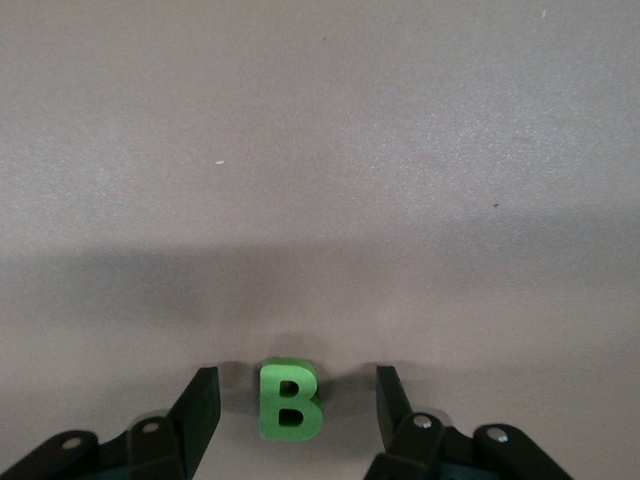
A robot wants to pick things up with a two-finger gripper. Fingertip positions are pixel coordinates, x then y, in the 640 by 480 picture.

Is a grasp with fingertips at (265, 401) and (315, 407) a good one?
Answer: No

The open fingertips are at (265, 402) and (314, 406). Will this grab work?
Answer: No

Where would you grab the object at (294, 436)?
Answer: [[234, 395], [349, 398]]

